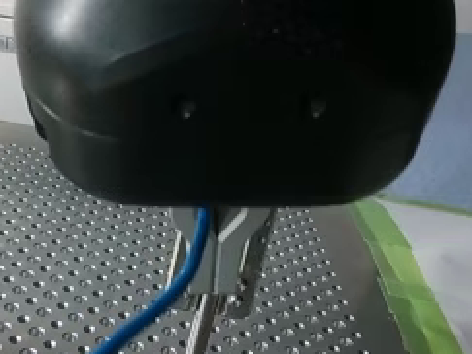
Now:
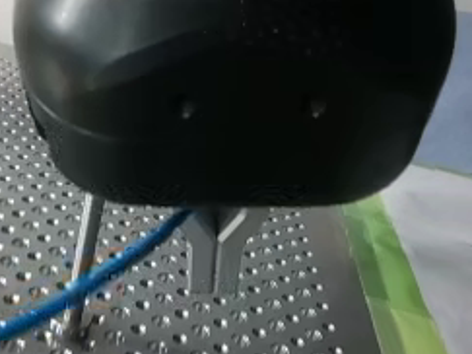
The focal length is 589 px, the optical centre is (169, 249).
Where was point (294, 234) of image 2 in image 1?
[345, 330]
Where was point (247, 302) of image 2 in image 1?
out of view
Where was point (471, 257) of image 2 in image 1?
out of view
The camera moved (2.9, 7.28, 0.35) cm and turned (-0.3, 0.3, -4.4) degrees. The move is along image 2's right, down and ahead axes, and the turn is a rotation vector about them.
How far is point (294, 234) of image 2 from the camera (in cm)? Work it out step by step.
Match in image 1: (345, 330)
Lens distortion: small
Corrected for the turn = (345, 330) rotated by (0.3, -0.3, 4.4) degrees = (335, 340)
Disparity in y = 340 - 234 = 106 px
Pixels from centre = 340 - 249 = 91 px
Depth = (focal length × move down - pixels from centre × move ahead) / disparity = (589 × 7.28 - 91 × 0.35) / 106 = (4287.92 - 31.85) / 106 = 4256.07 / 106 = 40.2 cm
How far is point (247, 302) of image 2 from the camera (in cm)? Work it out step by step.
Match in image 1: out of view, so can't triangulate
Depth ≈ 31.6 cm
